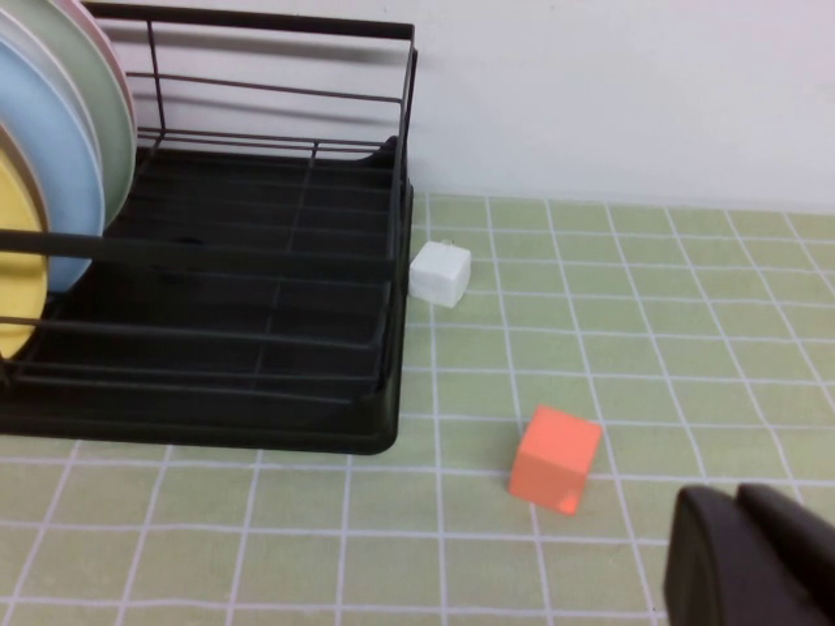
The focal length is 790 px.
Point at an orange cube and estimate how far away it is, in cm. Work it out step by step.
Position in the image: (555, 457)
Endpoints: (538, 505), (568, 415)
Span in pixels = √((568 - 538)² + (505 - 415)²) = 95 px
Physical span ≈ 5.2 cm
Depth = focal length · physical span / span in pixels = 790 · 5.2 / 95 = 43.2 cm
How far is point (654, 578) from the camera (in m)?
0.413
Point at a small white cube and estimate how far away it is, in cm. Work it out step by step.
Position in the image: (440, 273)
Endpoints: (433, 304), (445, 243)
Span in pixels = √((445 - 433)² + (304 - 243)²) = 62 px
Physical span ≈ 4.7 cm
Depth = focal length · physical span / span in pixels = 790 · 4.7 / 62 = 59.9 cm
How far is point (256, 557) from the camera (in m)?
0.408
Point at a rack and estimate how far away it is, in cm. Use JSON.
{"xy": [262, 300], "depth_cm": 55.1}
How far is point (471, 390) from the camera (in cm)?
50.9
